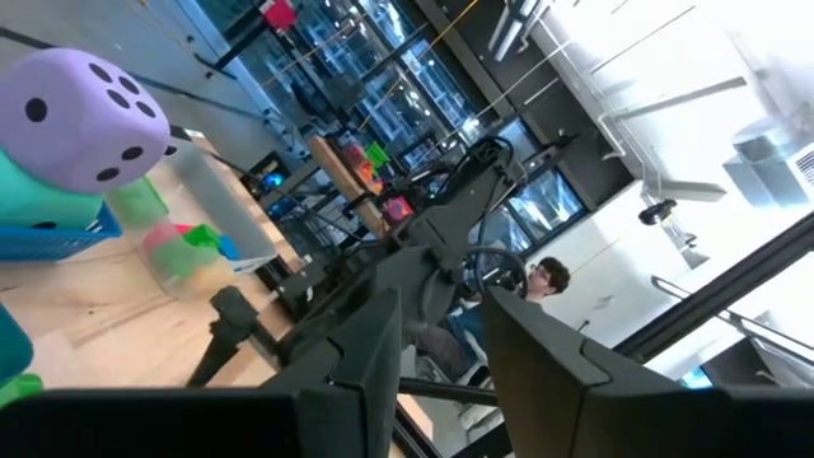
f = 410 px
How far should you strafe to line up with the blue basket near (29, 243)? Reply in plain English.
=> About 0.301 m left, I think.
With 0.09 m more along my pointing direction, would I still be short of the blue basket near (29, 243)?
=> yes
